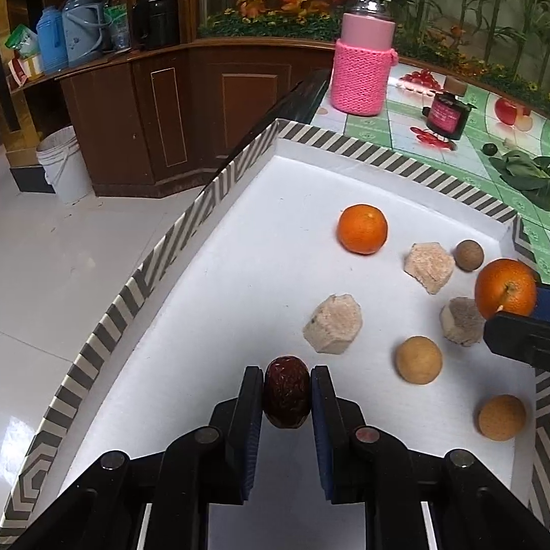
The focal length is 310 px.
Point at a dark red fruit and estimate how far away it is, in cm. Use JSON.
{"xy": [288, 391], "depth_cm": 10.9}
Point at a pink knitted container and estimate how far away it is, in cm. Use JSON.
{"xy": [361, 73], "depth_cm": 31.1}
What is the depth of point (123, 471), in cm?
6.0
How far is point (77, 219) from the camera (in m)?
1.292
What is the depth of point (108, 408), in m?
0.122
